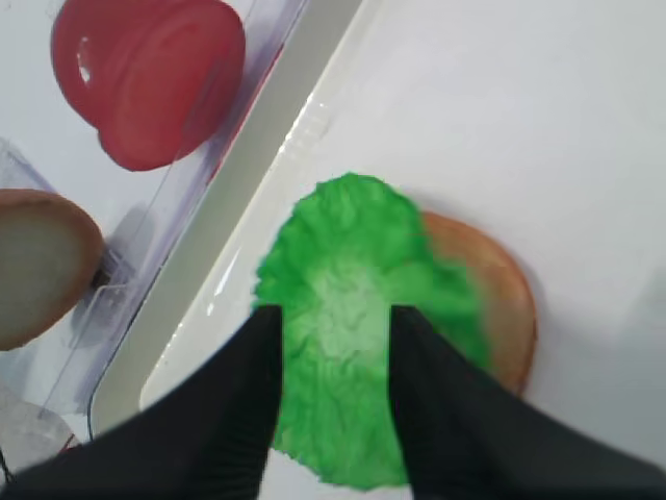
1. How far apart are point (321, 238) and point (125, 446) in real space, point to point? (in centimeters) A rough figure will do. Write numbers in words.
ten centimetres
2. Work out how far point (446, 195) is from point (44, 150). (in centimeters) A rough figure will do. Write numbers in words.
twenty-eight centimetres
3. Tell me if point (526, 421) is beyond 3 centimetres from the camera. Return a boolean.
true
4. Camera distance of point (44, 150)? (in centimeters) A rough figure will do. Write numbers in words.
thirty-four centimetres
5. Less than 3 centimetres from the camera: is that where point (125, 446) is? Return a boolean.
false
